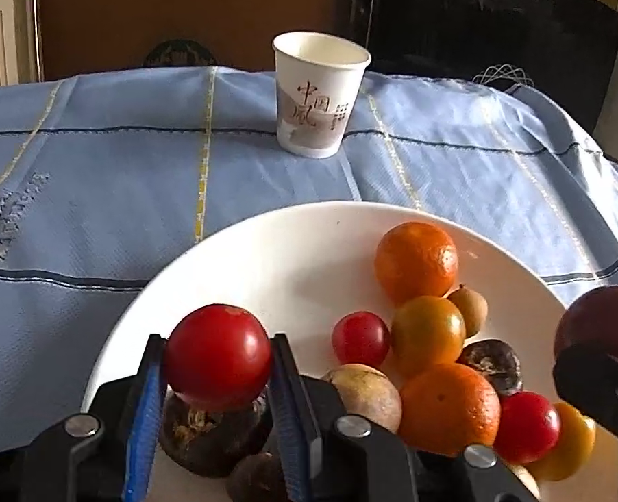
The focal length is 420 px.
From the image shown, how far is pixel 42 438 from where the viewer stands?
0.209 ft

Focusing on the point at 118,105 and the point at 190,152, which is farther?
the point at 118,105

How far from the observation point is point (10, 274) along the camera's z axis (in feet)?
0.657

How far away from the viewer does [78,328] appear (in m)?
0.189

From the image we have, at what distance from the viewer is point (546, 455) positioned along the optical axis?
0.507 ft

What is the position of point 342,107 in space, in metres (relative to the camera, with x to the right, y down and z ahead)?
(0.028, -0.106, 0.301)

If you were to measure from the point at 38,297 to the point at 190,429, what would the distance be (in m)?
0.123

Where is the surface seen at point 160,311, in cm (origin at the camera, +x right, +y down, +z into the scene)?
(-6.3, 2.6, 17.1)

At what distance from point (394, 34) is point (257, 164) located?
0.893 meters

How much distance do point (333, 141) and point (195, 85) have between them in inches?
6.12

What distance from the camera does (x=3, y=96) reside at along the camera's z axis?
0.331 meters

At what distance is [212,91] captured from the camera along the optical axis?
1.225 feet

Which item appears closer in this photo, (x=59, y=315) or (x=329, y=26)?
(x=59, y=315)

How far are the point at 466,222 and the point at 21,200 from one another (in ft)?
1.072

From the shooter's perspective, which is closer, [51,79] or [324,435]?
[324,435]

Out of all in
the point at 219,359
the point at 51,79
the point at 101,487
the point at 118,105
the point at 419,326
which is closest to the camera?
the point at 101,487

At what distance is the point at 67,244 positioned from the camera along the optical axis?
0.224m

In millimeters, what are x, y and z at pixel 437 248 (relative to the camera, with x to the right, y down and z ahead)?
(67, -1, 210)

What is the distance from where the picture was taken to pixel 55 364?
6.80 inches

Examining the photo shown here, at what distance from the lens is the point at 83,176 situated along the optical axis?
0.886 ft

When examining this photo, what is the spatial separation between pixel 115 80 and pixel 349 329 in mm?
341

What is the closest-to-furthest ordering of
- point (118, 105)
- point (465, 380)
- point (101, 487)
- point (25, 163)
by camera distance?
point (101, 487) → point (465, 380) → point (25, 163) → point (118, 105)
